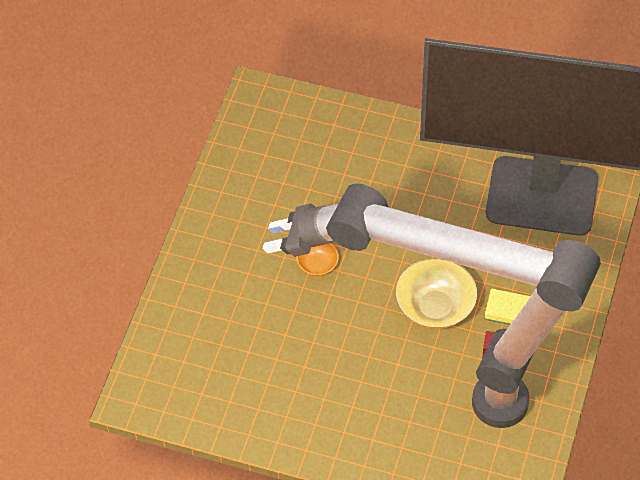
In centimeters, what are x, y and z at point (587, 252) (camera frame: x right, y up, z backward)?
(45.5, -2.1, -337.7)

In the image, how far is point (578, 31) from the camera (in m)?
5.50

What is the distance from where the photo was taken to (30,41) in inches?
216.69

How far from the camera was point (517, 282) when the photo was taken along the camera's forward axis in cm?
401.2

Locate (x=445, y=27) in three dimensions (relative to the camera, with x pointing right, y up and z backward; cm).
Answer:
(34.8, 58.9, -550.9)

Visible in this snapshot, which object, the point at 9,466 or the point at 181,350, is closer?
the point at 181,350

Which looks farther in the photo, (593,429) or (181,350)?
(593,429)

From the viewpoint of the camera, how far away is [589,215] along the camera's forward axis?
13.406 ft

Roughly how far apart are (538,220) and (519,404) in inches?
17.57

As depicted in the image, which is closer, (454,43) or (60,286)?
(454,43)

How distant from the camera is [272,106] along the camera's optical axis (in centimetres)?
426.3

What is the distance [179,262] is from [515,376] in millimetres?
777

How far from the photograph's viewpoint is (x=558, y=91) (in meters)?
3.82

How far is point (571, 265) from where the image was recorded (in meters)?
3.36

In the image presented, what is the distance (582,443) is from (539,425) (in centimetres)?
99.8

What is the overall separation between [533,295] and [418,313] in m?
0.53

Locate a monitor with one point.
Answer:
(534, 124)

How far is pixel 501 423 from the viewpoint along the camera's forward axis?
3813mm

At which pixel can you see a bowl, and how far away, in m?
[436, 293], 3.996 m
